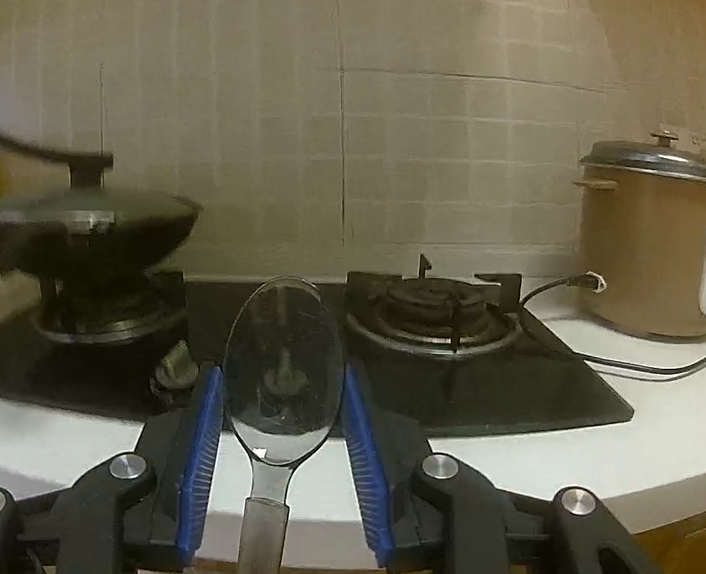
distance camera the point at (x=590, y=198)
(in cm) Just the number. 60.4
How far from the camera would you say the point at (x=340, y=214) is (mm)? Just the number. 816
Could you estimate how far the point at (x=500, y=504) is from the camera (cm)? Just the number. 7.4
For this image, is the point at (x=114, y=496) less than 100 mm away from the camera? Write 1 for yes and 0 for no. 1
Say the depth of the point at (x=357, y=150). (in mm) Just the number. 787
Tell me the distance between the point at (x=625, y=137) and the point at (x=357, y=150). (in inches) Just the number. 21.6
